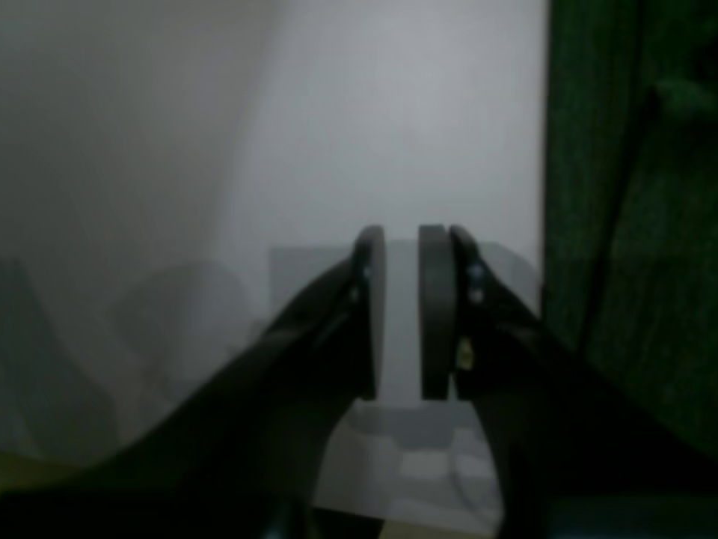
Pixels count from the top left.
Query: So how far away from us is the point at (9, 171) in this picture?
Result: Around 232 mm.
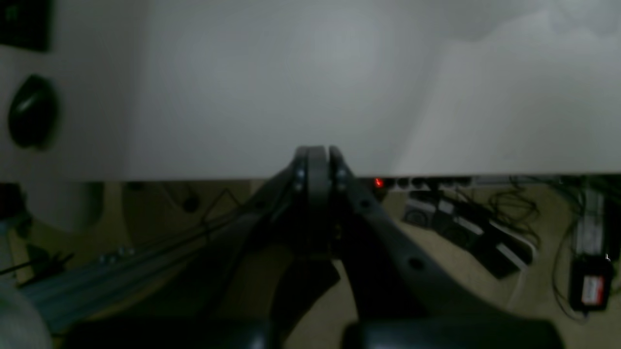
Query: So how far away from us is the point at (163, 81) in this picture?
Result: Around 251 mm.
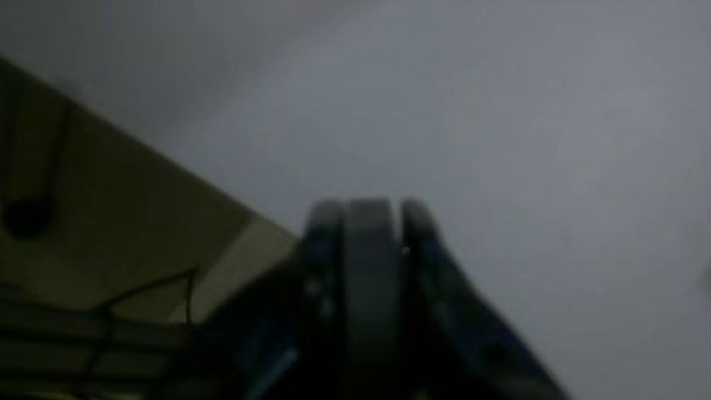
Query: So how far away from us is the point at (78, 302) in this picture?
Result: Around 1175 mm.
